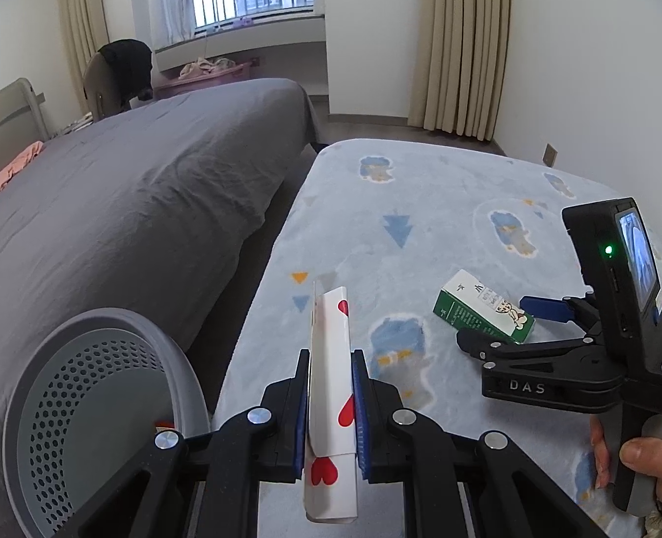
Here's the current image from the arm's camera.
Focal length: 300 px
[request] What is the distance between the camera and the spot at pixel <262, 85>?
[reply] About 824 mm from the camera.
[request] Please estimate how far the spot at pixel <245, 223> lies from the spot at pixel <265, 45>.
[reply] approx 1793 mm
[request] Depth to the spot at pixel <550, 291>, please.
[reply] 250 mm, roughly.
